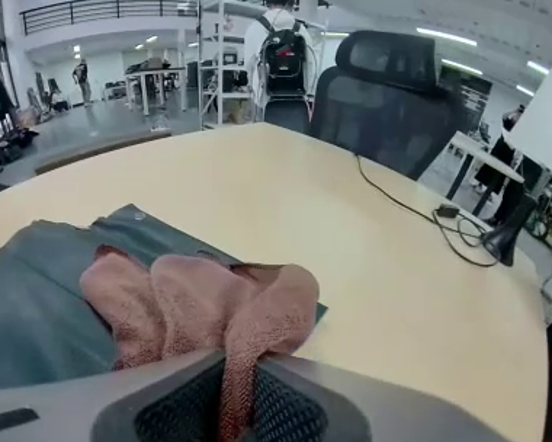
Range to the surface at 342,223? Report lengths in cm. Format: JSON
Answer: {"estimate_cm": 36.0}
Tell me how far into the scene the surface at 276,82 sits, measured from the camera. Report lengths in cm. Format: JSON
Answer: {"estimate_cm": 132.5}
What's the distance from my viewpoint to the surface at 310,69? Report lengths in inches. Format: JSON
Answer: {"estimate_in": 53.2}
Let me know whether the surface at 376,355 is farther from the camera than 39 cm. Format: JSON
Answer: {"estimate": false}
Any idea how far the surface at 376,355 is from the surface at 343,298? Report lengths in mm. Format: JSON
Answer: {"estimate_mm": 70}
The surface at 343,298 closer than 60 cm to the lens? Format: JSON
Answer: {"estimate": true}
